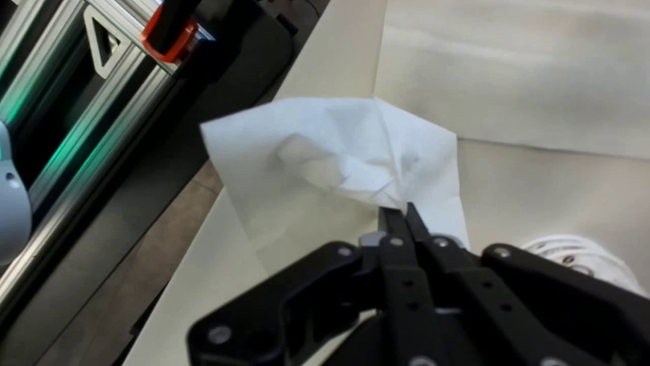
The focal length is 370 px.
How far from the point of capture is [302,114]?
0.152 meters

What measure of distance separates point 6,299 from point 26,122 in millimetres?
189

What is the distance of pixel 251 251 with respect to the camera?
26.4 cm

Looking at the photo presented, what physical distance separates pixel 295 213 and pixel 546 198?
172mm

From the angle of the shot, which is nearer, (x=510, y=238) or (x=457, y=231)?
(x=457, y=231)

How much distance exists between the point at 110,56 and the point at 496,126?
28.2cm

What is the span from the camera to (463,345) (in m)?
0.085

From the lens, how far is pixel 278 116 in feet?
0.494

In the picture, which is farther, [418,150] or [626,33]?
[626,33]

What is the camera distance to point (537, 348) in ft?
0.240

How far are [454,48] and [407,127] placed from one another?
0.292 feet

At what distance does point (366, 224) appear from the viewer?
0.172 meters

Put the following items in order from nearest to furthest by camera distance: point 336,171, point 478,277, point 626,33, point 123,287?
point 478,277 → point 336,171 → point 626,33 → point 123,287

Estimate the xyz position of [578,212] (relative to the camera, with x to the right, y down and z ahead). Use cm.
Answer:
(16.5, 1.8, 24.5)

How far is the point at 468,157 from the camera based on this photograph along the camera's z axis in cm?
23.6

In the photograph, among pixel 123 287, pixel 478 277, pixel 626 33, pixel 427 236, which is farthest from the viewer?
pixel 123 287

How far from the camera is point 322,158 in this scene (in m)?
0.156

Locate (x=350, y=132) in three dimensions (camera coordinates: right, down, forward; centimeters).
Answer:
(1.0, -2.2, 15.6)

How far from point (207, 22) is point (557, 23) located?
9.95 inches

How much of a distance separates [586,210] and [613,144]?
0.044m

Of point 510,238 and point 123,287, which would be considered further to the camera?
point 123,287

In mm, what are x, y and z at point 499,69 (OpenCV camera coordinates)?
(101, -67, 218)

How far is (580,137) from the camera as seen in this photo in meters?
0.229
